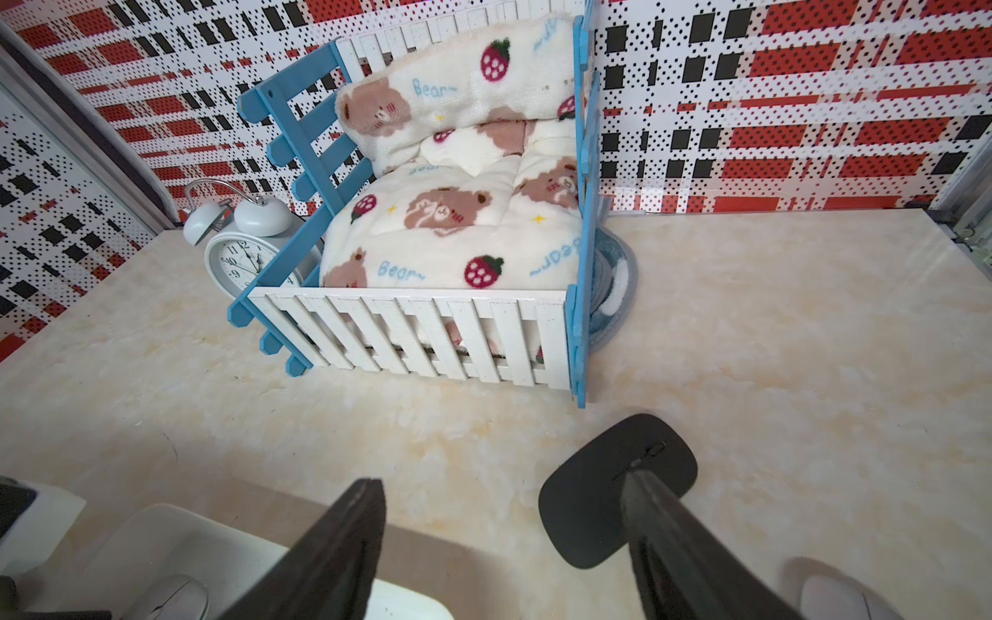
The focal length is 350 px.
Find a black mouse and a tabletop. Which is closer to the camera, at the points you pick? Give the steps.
Black mouse: pixel (590, 499), depth ≈ 23.5 cm
Tabletop: pixel (753, 321), depth ≈ 31.6 cm
Compare the depths: 23.5 < 31.6
Closer: black mouse
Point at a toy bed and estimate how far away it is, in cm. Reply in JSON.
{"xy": [419, 331], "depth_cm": 28.8}
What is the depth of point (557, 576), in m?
0.224
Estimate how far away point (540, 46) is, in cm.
31.1
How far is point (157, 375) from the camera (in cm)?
40.4
